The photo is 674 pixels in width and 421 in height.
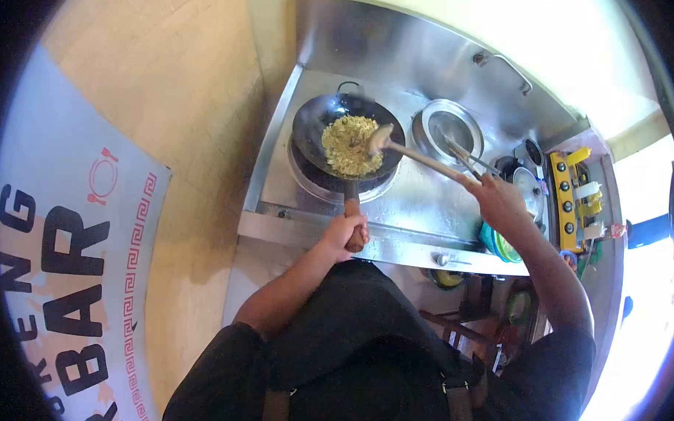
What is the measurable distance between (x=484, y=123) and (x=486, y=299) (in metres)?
1.11

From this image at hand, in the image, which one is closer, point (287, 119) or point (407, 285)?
point (287, 119)

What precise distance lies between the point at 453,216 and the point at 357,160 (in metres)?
0.42

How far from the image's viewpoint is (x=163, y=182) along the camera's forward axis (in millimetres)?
531

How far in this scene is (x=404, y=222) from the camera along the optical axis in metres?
0.76

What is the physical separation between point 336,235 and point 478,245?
0.65 meters

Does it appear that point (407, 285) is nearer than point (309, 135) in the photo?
No

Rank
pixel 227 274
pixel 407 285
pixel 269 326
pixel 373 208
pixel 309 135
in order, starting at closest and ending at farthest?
pixel 269 326 → pixel 309 135 → pixel 373 208 → pixel 227 274 → pixel 407 285

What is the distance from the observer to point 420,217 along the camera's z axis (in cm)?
76.5

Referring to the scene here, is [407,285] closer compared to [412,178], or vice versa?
[412,178]

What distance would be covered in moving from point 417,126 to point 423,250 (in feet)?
1.58

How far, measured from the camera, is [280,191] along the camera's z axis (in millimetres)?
746

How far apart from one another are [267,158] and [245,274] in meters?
0.63

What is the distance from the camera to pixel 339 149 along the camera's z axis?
732mm

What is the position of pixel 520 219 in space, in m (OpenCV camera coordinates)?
(0.285, 0.014, 0.267)

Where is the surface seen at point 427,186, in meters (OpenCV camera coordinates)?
(0.332, -0.088, 0.782)

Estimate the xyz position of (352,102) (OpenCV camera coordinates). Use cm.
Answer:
(5.3, -39.0, 75.5)

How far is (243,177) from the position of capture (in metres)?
1.21

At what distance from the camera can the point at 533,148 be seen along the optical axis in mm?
842

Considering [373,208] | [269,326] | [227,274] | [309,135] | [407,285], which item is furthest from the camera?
[407,285]

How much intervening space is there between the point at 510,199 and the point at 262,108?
4.301ft

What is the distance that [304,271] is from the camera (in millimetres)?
420

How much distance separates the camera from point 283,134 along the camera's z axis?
2.554 feet
